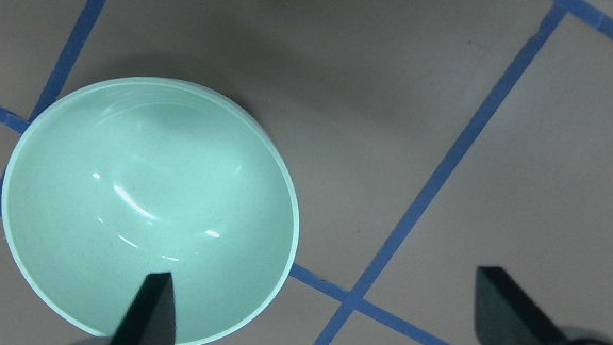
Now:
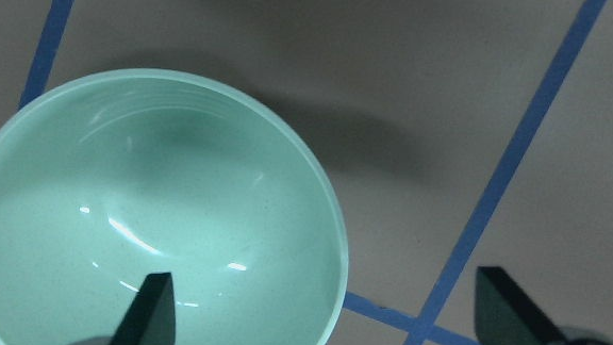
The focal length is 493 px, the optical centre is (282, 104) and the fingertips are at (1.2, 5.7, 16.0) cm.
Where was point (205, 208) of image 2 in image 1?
[191, 184]
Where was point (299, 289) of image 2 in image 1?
[257, 257]
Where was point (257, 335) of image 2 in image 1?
[220, 290]
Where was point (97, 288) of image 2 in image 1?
[97, 236]
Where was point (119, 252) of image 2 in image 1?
[118, 211]
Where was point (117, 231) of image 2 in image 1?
[118, 194]
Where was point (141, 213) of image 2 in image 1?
[138, 182]
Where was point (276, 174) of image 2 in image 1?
[251, 165]
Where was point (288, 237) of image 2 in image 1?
[254, 216]
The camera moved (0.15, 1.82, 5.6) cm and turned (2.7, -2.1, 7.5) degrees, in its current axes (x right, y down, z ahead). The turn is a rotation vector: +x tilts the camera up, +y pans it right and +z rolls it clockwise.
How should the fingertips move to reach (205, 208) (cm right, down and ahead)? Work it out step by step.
Same point in image 1: (191, 184)
Lens distortion: small
Corrected for the turn = (191, 184) rotated by (-2.7, 2.1, -7.5) degrees = (222, 218)
Parallax in x = 222 - 205 = 17 px
Pixels from centre = 222 - 282 = -60 px
Depth = (focal length * move right - pixels from centre * move ahead) / parallax = (493 * 0.15 - (-60) * 5.6) / 17 = (73.95 - (-336)) / 17 = 409.95 / 17 = 24.1 cm
Right of the camera = (x - centre x) * depth / focal length = (205 - 282) * 24.1 / 493 = -3.8 cm
Down from the camera = (y - centre y) * depth / focal length = (208 - 104) * 24.1 / 493 = 5.1 cm
From the fingertips = (right, down, depth) - fingertips = (-3.8, 5.1, 24.1) - (1.2, 5.7, 16.0) = (-5.0, -0.6, 8.1) cm
Between the fingers? no
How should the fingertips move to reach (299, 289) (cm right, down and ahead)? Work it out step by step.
Same point in image 1: (257, 257)
Lens distortion: small
Corrected for the turn = (257, 257) rotated by (-2.7, 2.1, -7.5) degrees = (297, 284)
Parallax in y = 284 - 289 = -5 px, too small to triangulate
Depth ~ 21.8 cm
Right of the camera = (x - centre x) * depth / focal length = (299 - 282) * 21.8 / 493 = 0.8 cm
Down from the camera = (y - centre y) * depth / focal length = (289 - 104) * 21.8 / 493 = 8.2 cm
From the fingertips = (right, down, depth) - fingertips = (0.8, 8.2, 21.8) - (1.2, 5.7, 16.0) = (-0.4, 2.5, 5.8) cm
Between the fingers? no
